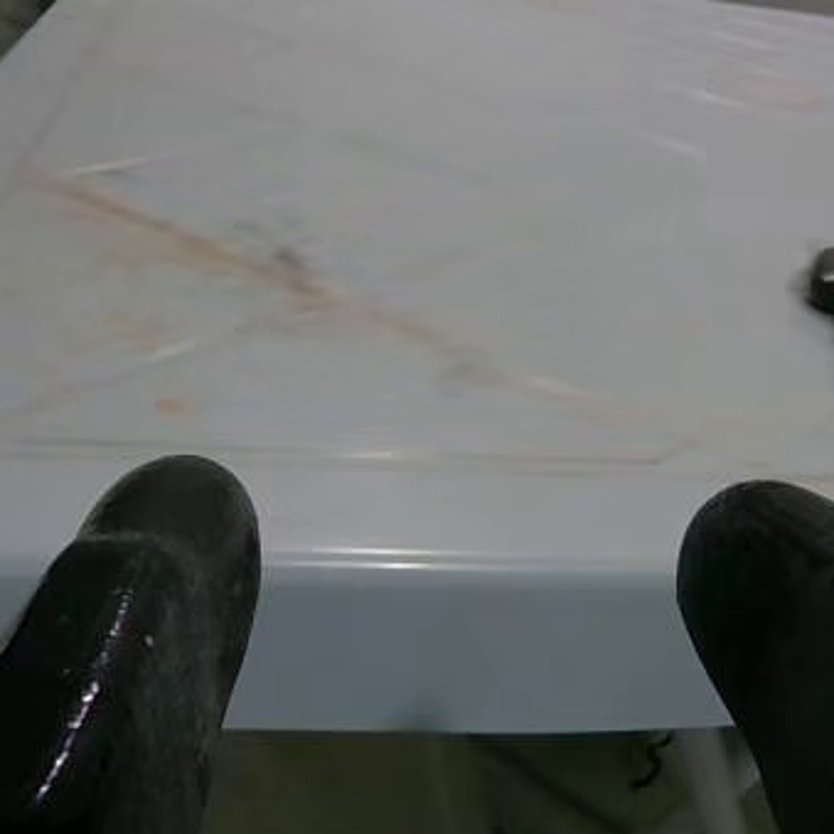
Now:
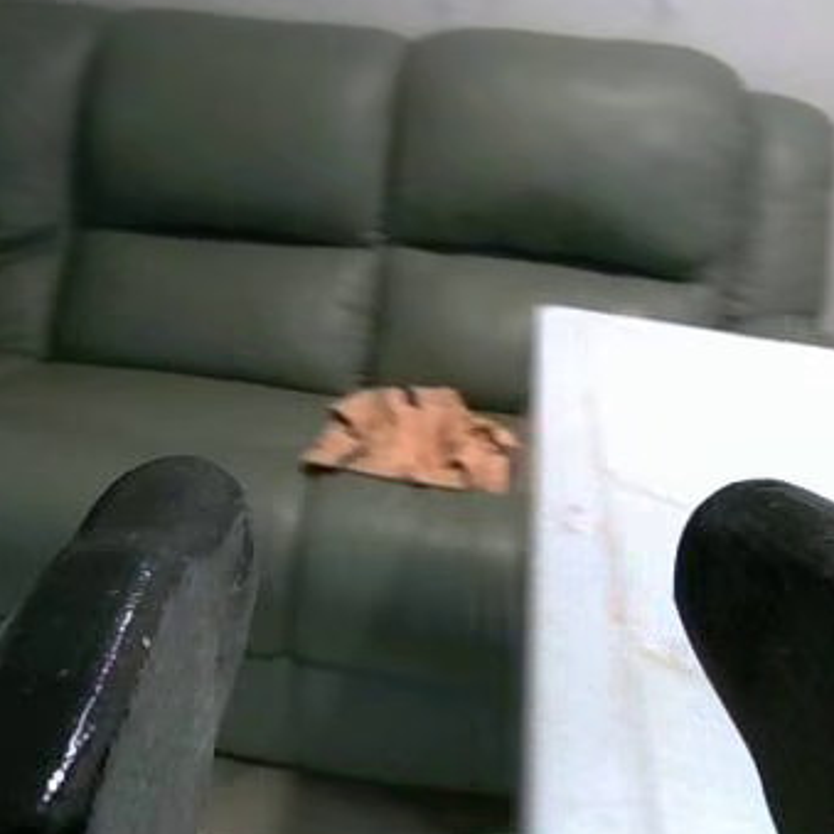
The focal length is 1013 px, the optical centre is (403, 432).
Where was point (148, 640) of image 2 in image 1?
on the gripper
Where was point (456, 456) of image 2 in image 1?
hidden
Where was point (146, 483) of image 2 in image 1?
on the gripper
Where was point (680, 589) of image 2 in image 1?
on the gripper
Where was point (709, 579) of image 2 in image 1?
on the gripper
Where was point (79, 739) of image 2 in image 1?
on the gripper
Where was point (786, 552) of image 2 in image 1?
on the gripper
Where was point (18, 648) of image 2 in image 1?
on the gripper
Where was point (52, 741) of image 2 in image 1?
on the gripper
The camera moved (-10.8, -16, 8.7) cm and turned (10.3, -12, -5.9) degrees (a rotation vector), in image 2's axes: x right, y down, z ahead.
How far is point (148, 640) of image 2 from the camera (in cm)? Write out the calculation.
Same point in image 1: it moves with the camera, so can't triangulate
Depth by eye ≈ 6.8 cm
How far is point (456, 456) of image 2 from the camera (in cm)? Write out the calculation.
Same point in image 1: hidden, so can't triangulate
Depth by eye ≈ 116.7 cm
